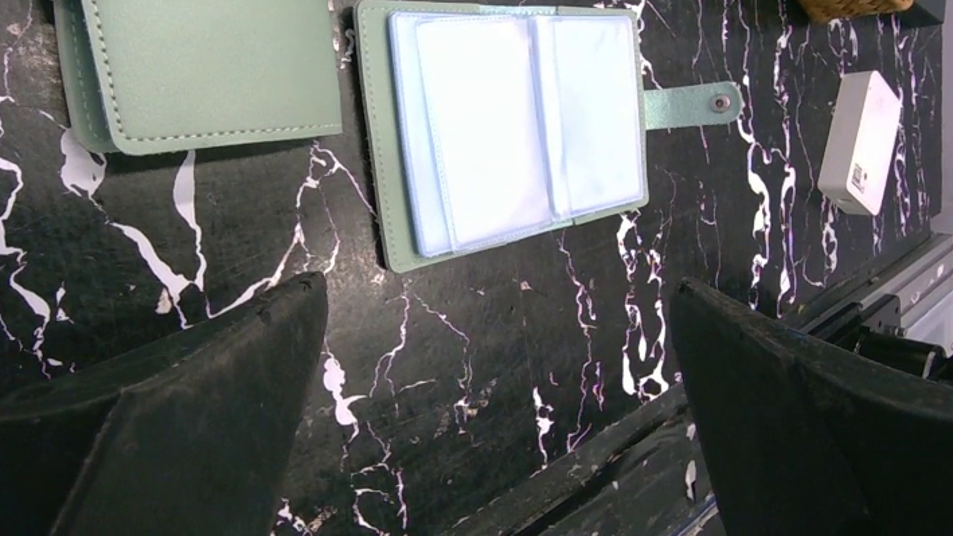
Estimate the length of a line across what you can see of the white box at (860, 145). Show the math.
Physical span: about 11.4 cm
Edges: (845, 212), (878, 72)
Span in the image = sqrt((878 - 845)^2 + (212 - 72)^2) = 144 px
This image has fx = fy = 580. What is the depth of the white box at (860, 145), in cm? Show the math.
Depth = focal length * physical span / span in the image = 580 * 11.4 / 144 = 45.9 cm
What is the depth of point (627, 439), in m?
0.338
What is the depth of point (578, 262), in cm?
29.8
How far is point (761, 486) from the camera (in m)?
0.098
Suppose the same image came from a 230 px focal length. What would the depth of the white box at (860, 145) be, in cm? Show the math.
Depth = focal length * physical span / span in the image = 230 * 11.4 / 144 = 18.2 cm
